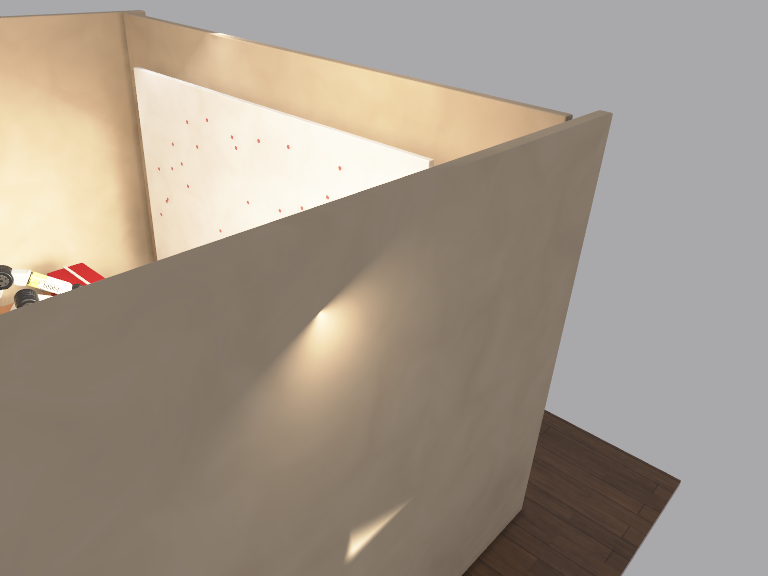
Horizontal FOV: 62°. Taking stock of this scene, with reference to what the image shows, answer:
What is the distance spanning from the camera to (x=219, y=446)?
1633 millimetres

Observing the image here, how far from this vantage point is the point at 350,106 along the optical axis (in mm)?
3478

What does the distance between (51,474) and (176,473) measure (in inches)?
12.72

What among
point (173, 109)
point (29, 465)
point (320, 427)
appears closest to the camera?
point (29, 465)

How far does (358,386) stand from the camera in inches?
80.02

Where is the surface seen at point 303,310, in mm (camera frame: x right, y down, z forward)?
(-211, 59, 1691)

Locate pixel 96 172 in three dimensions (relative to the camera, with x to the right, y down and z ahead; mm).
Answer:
(-2201, -884, 4942)

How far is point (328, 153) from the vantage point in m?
3.351

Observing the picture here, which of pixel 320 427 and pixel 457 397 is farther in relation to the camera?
pixel 457 397

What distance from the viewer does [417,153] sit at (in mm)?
3283

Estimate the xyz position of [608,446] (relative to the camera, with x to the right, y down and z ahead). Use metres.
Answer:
(1.582, 1.117, 4.549)

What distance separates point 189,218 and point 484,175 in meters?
2.880

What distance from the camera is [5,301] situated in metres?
4.770

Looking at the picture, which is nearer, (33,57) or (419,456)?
(419,456)

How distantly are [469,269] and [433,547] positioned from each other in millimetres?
1498

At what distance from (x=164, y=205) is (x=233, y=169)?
0.975 meters

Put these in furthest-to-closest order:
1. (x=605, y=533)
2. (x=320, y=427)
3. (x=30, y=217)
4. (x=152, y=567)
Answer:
(x=30, y=217), (x=605, y=533), (x=320, y=427), (x=152, y=567)

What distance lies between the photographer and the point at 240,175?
3.923 meters

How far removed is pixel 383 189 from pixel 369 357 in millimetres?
537

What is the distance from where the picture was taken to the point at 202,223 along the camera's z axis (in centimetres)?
439.5

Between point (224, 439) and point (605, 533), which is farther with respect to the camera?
point (605, 533)

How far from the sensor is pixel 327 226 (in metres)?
1.642

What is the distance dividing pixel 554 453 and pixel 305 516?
9.205 ft
